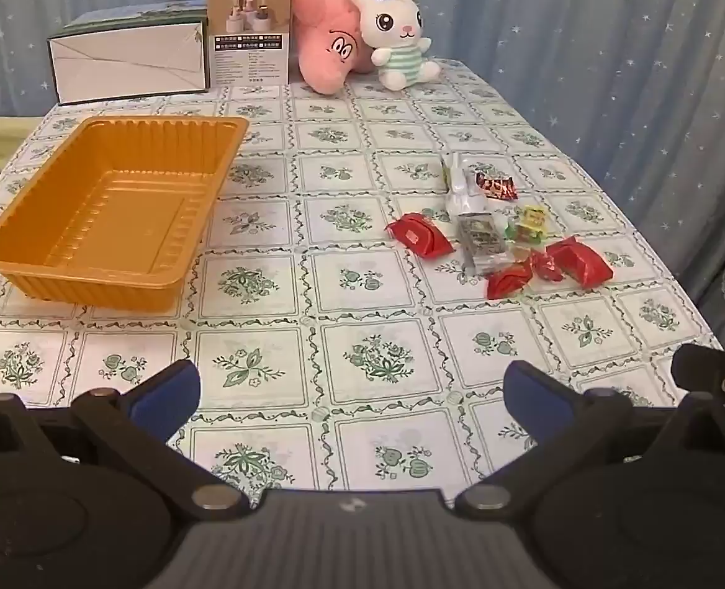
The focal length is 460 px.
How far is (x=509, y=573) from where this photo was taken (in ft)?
0.159

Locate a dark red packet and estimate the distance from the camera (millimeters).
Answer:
[495, 184], 526 millimeters

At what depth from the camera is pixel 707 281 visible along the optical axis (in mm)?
1179

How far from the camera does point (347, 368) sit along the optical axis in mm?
351

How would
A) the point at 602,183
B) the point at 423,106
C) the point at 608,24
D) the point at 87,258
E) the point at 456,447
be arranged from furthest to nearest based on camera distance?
the point at 602,183 → the point at 608,24 → the point at 423,106 → the point at 87,258 → the point at 456,447

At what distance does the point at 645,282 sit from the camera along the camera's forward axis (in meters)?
0.451

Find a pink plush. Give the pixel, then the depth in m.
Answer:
(329,41), 0.670 m

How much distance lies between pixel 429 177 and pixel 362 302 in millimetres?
224

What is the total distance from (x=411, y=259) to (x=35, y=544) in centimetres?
41.6

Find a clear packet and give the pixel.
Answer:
(480,233)

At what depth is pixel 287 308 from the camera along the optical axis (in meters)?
0.387

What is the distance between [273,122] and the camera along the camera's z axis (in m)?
0.607

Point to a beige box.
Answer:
(249, 27)

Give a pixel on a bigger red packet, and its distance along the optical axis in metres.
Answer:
(582, 259), 0.426 metres

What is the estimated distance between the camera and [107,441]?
7.2 centimetres

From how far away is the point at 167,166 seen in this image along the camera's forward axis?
19.67 inches

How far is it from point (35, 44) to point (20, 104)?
21.2 cm

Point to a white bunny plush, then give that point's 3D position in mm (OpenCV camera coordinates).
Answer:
(396,36), at (57, -410, 658)

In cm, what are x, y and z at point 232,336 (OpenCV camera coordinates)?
(-10.3, 3.5, 36.0)

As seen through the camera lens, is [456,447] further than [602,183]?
No

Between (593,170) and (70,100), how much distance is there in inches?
48.95

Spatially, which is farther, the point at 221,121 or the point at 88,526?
the point at 221,121

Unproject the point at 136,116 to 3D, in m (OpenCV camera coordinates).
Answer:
(-0.268, -0.206, 0.473)
